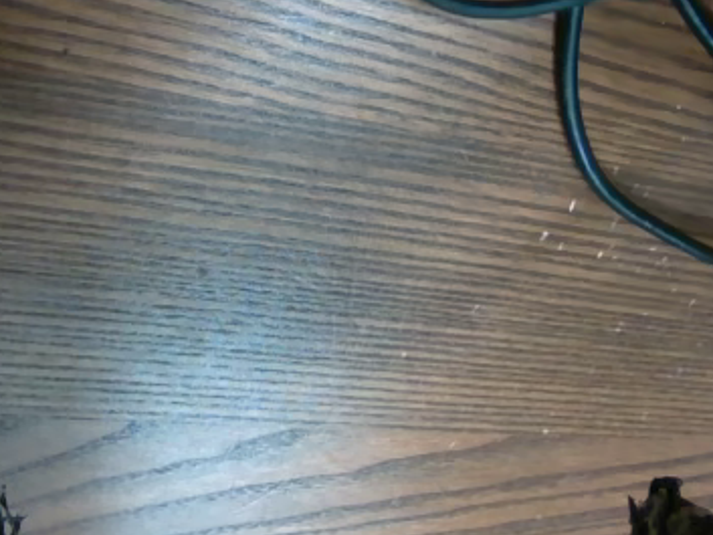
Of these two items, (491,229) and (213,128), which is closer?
(213,128)

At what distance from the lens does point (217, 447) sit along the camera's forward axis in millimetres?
190

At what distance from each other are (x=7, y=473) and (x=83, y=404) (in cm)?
3.2

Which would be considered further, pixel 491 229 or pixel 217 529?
pixel 217 529

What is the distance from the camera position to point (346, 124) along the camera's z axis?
15.6cm

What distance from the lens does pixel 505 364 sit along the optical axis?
0.660 ft

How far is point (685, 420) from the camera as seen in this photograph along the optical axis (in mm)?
233

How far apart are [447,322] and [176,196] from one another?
0.273ft

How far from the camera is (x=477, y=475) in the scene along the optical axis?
0.221 meters

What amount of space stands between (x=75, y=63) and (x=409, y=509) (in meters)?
0.169

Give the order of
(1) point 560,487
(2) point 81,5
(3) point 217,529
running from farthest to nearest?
1. (1) point 560,487
2. (3) point 217,529
3. (2) point 81,5

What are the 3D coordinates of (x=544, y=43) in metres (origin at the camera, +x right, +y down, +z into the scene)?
(0.044, -0.053, 0.159)

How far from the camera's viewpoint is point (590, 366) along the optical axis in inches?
8.26

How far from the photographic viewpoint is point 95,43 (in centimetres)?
13.5

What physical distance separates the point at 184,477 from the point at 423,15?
0.143 metres

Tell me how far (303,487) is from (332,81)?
12.5 cm

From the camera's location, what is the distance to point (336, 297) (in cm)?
17.7

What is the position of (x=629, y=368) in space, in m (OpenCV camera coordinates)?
(0.088, 0.033, 0.214)

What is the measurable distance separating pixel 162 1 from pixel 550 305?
0.432ft

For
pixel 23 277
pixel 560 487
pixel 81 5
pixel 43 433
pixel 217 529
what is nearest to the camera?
pixel 81 5

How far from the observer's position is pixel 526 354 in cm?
20.1

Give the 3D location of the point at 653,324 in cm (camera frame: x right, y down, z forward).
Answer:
(9.2, 1.8, 20.8)

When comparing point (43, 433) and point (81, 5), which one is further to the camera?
point (43, 433)
